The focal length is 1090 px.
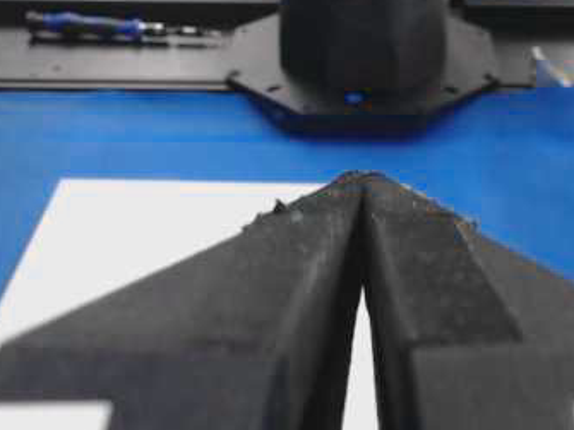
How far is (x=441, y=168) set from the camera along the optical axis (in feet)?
2.323

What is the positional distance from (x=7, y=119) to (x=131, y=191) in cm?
14.3

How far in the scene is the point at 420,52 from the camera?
0.760 m

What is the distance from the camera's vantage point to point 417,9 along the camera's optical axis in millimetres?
738

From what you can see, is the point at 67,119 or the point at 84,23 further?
the point at 84,23

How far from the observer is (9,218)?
668 millimetres

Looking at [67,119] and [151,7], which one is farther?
[151,7]

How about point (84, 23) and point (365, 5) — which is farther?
point (84, 23)

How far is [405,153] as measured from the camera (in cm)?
72.4

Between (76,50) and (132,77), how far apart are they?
73mm

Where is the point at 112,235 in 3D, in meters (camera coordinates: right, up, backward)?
(-0.024, -0.003, -0.149)

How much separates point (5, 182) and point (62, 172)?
36 mm

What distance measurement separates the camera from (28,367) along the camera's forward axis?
6.9cm

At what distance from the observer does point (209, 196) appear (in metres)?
0.683

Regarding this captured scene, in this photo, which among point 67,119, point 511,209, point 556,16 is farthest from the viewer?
point 556,16

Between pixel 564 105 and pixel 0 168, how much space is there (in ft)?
1.286

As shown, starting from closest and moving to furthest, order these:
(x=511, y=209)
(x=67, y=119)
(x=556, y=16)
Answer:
(x=511, y=209) → (x=67, y=119) → (x=556, y=16)

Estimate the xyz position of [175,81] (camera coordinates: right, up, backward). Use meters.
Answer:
(-0.084, 0.100, -0.823)

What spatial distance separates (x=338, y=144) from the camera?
738mm

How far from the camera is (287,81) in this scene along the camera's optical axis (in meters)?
0.786

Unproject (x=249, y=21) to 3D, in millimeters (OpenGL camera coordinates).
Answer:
(-32, 164, -925)

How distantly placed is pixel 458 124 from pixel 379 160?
0.250ft

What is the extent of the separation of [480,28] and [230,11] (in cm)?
21.1
